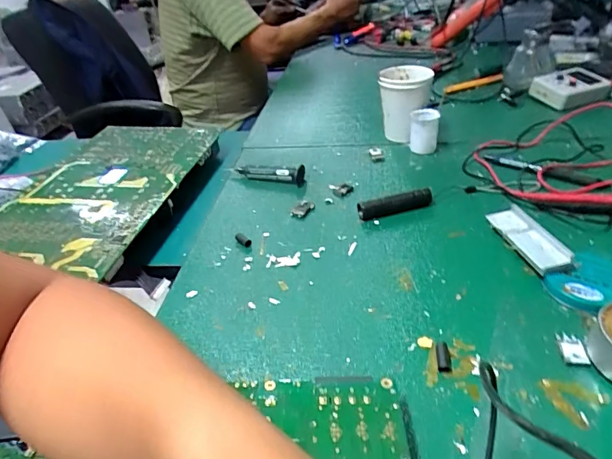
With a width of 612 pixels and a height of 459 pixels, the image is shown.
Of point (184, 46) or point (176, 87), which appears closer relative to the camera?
point (184, 46)

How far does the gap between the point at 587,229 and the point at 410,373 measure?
25.4 cm

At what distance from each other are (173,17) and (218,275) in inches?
34.03

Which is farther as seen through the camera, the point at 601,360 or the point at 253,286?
the point at 253,286

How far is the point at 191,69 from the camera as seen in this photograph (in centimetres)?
116.4

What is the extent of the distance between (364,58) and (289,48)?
277 mm

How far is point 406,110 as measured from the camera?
2.010ft

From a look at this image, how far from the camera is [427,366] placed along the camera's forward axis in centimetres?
32.4

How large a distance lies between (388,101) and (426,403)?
1.423ft

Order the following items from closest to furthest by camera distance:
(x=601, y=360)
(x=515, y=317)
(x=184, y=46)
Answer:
(x=601, y=360), (x=515, y=317), (x=184, y=46)

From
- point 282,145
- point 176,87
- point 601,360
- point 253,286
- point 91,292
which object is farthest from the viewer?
point 176,87

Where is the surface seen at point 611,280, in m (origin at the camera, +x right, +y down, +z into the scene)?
(0.260, 0.043, 0.370)

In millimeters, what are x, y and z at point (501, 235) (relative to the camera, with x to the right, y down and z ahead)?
(193, 6, 428)

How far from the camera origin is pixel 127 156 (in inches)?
23.53

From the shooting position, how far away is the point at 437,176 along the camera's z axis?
21.26 inches

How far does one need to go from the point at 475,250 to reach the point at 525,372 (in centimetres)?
14.2

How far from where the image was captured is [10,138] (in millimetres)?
718

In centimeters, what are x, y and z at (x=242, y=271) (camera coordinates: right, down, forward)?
(-6.3, 4.2, 43.2)

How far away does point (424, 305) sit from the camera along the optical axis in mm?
374

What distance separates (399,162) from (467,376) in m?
0.349

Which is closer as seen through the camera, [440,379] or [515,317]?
[440,379]

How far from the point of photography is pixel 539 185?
50.3 centimetres

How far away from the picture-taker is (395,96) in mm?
604
